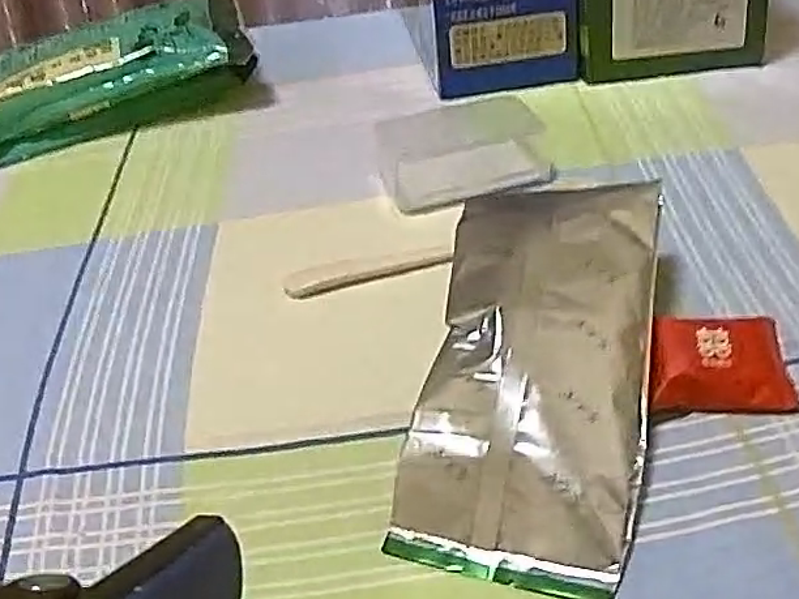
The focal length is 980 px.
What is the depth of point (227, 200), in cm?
51.7
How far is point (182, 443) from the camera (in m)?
0.369
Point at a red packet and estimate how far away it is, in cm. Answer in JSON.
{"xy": [726, 360], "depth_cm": 38.0}
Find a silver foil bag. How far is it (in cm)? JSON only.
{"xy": [537, 399], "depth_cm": 33.5}
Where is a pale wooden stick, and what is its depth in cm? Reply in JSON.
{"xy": [367, 270], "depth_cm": 45.4}
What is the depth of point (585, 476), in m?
0.325
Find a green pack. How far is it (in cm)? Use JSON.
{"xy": [93, 80], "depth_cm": 55.9}
